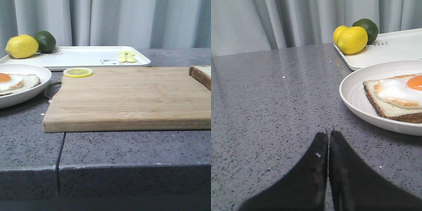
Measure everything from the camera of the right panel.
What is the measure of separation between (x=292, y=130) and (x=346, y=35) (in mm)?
311

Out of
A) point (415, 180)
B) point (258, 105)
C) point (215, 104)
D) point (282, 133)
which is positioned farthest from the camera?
point (215, 104)

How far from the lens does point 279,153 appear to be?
233 millimetres

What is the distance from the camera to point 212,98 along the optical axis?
1.300 ft

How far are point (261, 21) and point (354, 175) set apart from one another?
2.220ft

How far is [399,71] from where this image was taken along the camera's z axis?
35.6cm

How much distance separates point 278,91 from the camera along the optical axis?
0.385m

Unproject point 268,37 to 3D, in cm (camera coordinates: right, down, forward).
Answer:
(-15.1, -21.6, 68.7)

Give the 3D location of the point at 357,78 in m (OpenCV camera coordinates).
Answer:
(0.064, -0.042, 0.337)

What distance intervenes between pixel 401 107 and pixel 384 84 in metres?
0.050

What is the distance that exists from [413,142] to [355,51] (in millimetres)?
331

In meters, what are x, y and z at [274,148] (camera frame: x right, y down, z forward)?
(-0.046, 0.047, 0.242)

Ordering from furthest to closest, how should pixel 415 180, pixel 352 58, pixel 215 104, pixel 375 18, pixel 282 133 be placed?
1. pixel 375 18
2. pixel 352 58
3. pixel 215 104
4. pixel 282 133
5. pixel 415 180

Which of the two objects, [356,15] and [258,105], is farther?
[356,15]

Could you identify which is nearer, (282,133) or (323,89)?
(282,133)

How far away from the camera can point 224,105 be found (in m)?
0.362

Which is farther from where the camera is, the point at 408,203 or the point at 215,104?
the point at 215,104

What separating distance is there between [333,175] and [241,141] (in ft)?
0.644

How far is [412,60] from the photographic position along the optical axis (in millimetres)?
350

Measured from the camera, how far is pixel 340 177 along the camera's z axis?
0.255 ft

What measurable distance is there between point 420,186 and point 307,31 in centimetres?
61.3

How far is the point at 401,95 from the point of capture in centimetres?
25.5

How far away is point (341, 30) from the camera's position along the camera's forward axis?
55.9cm
